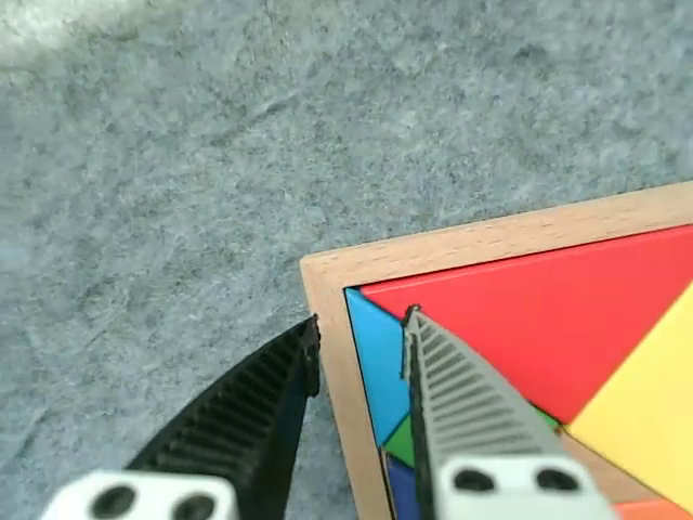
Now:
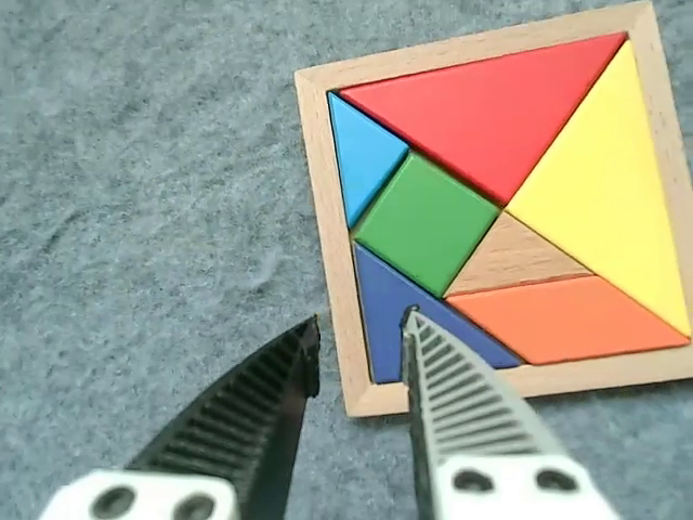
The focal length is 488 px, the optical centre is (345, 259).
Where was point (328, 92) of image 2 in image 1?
[346, 289]
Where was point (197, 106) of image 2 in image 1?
[176, 287]
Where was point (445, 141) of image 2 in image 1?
[497, 353]
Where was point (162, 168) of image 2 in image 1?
[144, 362]
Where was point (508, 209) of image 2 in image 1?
[570, 432]
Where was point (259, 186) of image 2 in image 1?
hidden
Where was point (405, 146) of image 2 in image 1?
hidden
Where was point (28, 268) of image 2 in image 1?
[7, 472]
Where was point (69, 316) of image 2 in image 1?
out of view
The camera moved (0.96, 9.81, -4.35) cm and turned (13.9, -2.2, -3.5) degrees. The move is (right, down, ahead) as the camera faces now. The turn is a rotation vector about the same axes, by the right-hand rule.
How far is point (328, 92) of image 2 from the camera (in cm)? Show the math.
In image 1: (346, 289)
Lens distortion: small
Without the rotation = (346, 289) rotated by (-13.9, 2.2, 3.5) degrees = (360, 413)
Shift in y = 413 - 92 = 321 px
Pixels from centre = 413 - 259 = 154 px
Depth = (focal length · move down - pixels from centre · move ahead) / shift = (488 · 9.81 - 154 · (-4.35)) / 321 = (4787.28 - (-669.9)) / 321 = 5457.18 / 321 = 17.0 cm
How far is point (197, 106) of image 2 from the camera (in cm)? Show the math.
In image 1: (176, 287)
Lens distortion: small
Without the rotation = (176, 287) rotated by (-13.9, 2.2, 3.5) degrees = (185, 398)
Shift in y = 398 - 106 = 292 px
Pixels from centre = 398 - 259 = 139 px
Depth = (focal length · move down - pixels from centre · move ahead) / shift = (488 · 9.81 - 139 · (-4.35)) / 292 = (4787.28 - (-604.65)) / 292 = 5391.93 / 292 = 18.5 cm
